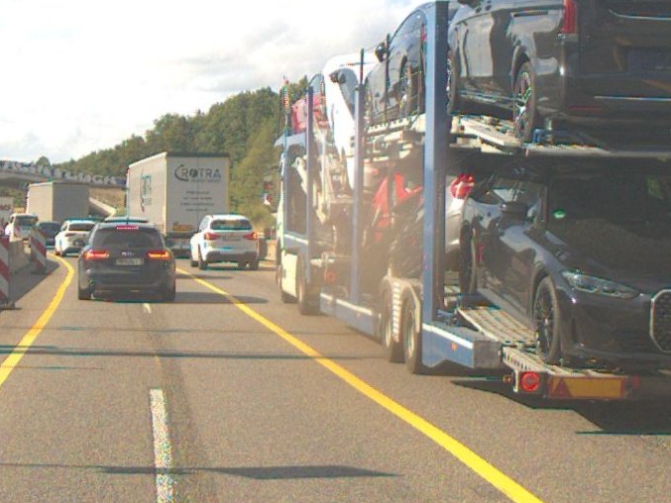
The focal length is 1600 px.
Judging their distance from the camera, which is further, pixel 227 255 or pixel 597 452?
pixel 227 255

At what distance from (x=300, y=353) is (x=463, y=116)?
4.33 meters

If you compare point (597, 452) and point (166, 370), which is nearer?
point (597, 452)

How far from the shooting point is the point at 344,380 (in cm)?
1556

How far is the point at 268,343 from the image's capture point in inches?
789

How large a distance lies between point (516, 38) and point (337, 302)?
810 centimetres

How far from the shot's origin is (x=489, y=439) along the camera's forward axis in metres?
11.4

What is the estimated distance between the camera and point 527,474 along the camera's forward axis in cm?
993

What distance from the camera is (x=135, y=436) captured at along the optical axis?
1121 centimetres

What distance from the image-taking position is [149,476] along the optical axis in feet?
30.9

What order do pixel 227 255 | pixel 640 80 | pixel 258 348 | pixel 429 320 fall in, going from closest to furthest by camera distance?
1. pixel 640 80
2. pixel 429 320
3. pixel 258 348
4. pixel 227 255

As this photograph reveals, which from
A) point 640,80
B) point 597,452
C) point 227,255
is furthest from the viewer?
point 227,255

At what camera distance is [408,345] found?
17254 millimetres

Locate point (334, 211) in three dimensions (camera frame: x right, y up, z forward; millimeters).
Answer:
(-24, 571, 23991)

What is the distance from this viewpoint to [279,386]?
14753mm

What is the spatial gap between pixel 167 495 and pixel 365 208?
446 inches

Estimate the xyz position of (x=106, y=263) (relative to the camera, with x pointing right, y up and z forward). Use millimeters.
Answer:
(-4187, -219, 29110)

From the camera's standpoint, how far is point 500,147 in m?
13.7

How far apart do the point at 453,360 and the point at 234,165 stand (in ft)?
160

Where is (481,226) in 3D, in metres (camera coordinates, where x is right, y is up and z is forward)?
(1.38, 0.23, 15.52)

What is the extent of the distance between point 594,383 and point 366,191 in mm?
8368

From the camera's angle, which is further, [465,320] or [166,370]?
[166,370]

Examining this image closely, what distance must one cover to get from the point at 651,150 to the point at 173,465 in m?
4.77
